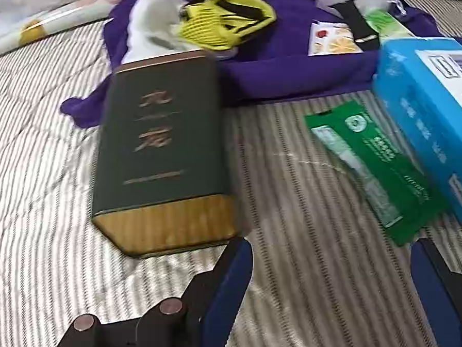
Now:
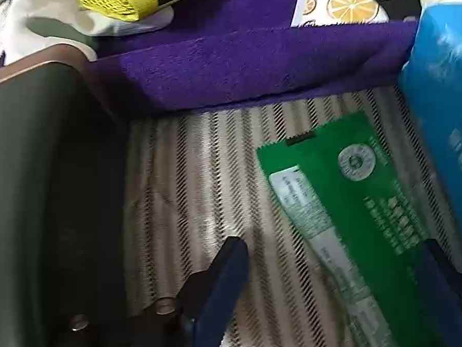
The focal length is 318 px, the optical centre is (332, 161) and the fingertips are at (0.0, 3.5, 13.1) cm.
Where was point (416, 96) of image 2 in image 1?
[382, 91]
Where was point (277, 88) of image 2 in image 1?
[308, 87]
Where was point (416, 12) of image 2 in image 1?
[378, 47]
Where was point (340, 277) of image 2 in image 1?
[356, 172]
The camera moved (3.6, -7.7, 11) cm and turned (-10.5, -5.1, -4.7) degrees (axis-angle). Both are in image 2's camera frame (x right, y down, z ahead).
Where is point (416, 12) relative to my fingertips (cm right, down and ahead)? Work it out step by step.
Same point in image 1: (378, 47)
Lens distortion: too large to triangulate
Depth by eye ≈ 15.5 cm
Right of the camera ≈ 4.6 cm
Down from the camera ≈ -8.2 cm
From the fingertips = (right, down, depth) - fingertips = (4.6, -8.2, 15.5) - (0.0, 3.5, 13.1) = (4.6, -11.7, 2.4) cm
Would the fingertips close on that exact spot? no
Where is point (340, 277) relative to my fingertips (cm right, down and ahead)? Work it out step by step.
Same point in image 1: (356, 172)
Lens distortion: small
With the camera's turn undone = (356, 172) rotated by (10.5, 5.1, 4.7) degrees = (387, 116)
Parallax in y = 116 - 277 = -161 px
Pixels from centre = 116 - 161 = -45 px
Depth = (focal length × move down - pixels from centre × move ahead) / parallax = (318 × (-7.7) - (-45) × 11) / (-161) = (-2448.6 - (-495)) / (-161) = -1953.6 / (-161) = 12.1 cm
Right of the camera = (x - centre x) × depth / focal length = (340 - 332) × 12.1 / 318 = 0.3 cm
Down from the camera = (y - centre y) × depth / focal length = (277 - 161) × 12.1 / 318 = 4.4 cm
From the fingertips = (right, down, depth) - fingertips = (0.3, 4.4, 12.1) - (0.0, 3.5, 13.1) = (0.3, 0.9, -1.0) cm
Would the fingertips close on that exact spot? yes
